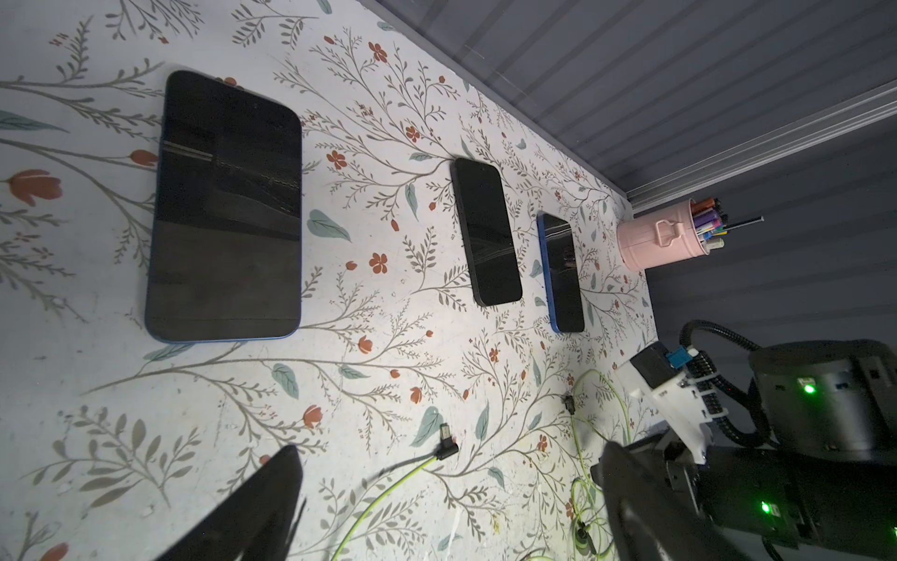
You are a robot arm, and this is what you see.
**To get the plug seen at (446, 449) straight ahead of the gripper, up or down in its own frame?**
down

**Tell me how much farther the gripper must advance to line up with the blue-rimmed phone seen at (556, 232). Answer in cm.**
34.3

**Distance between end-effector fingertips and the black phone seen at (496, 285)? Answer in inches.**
9.5

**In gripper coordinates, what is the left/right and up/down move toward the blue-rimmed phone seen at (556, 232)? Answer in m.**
0.146 to the right, 0.049 down

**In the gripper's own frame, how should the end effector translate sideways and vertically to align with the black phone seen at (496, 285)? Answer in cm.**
5.1 to the right, 6.4 down

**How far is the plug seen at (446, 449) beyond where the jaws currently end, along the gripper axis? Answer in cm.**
10.3

